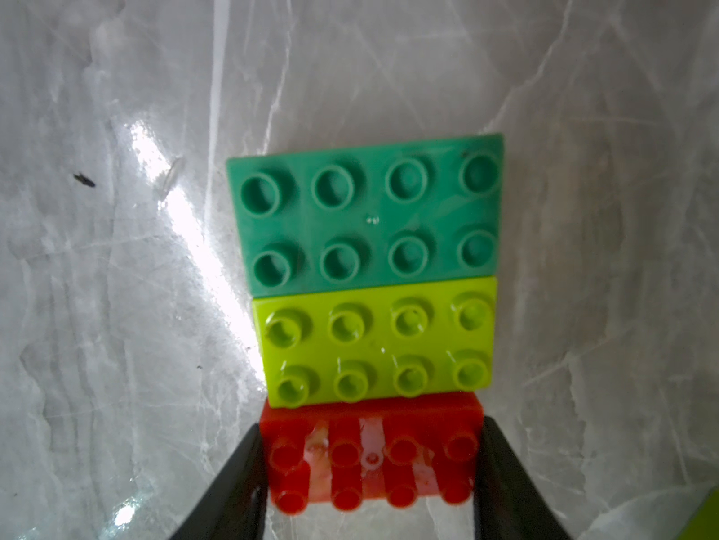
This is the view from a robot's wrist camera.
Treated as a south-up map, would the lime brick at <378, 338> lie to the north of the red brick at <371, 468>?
no
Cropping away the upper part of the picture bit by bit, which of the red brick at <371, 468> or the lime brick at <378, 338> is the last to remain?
the red brick
